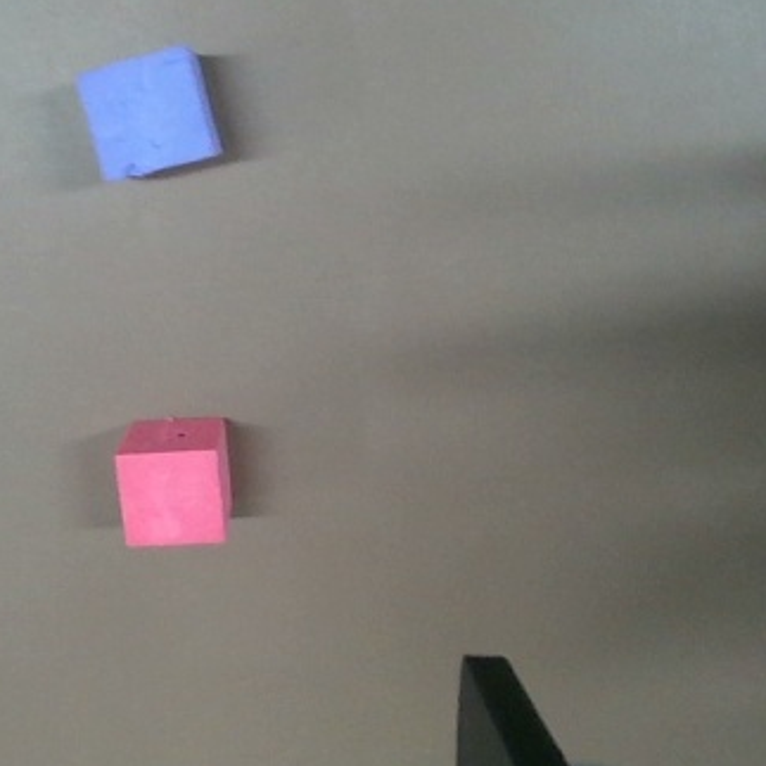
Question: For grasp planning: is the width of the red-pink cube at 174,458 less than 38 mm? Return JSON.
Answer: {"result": false}

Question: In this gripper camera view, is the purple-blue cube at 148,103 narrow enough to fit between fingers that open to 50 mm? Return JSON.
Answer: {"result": false}

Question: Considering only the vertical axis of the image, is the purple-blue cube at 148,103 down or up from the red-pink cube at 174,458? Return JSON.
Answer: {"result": "up"}

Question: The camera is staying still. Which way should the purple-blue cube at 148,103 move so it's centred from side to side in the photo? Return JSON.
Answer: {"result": "right"}

